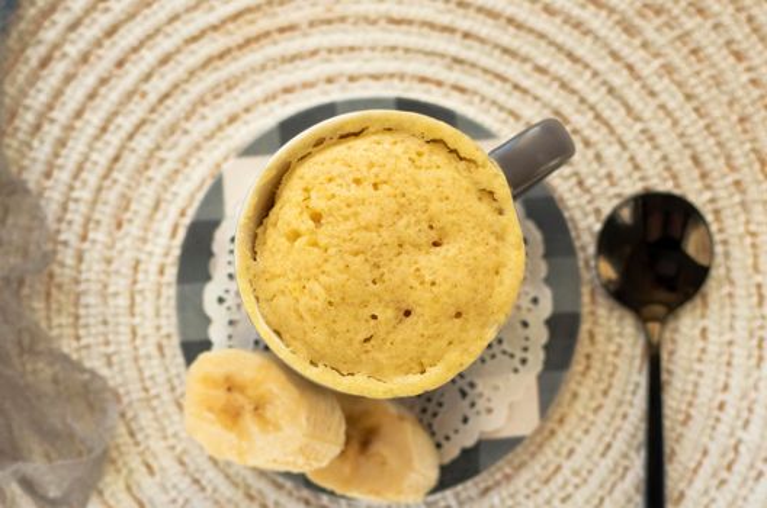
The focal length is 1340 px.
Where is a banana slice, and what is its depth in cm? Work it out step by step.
Position in the image: (260, 412)
Edges: (186, 383), (342, 444)
Size in pixels = √((342 − 186)² + (444 − 383)²) = 168 px
True size ≈ 5.4 cm
Distance from the camera = focal length × true size / size in pixels = 1340 × 5.4 / 168 = 43.1 cm
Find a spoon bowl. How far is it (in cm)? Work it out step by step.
Position in the image: (654, 254)
Edges: (651, 337), (667, 193)
Size in pixels = √((667 − 651)² + (337 − 193)²) = 145 px
True size ≈ 5.2 cm
Distance from the camera = focal length × true size / size in pixels = 1340 × 5.2 / 145 = 48.1 cm
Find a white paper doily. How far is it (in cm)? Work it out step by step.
Position in the image: (451, 399)
Edges: (204, 301), (538, 370)
Size in pixels = √((538 − 204)² + (370 − 301)²) = 341 px
True size ≈ 11.9 cm
Distance from the camera = focal length × true size / size in pixels = 1340 × 11.9 / 341 = 46.8 cm
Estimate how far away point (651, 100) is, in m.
0.49
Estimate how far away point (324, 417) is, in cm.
43.5
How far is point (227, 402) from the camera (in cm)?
43.4
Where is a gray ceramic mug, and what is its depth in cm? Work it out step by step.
Position in the image: (260, 201)
Edges: (252, 320), (554, 119)
Size in pixels = √((554 − 252)² + (320 − 119)²) = 363 px
True size ≈ 10.5 cm
Distance from the camera = focal length × true size / size in pixels = 1340 × 10.5 / 363 = 38.8 cm
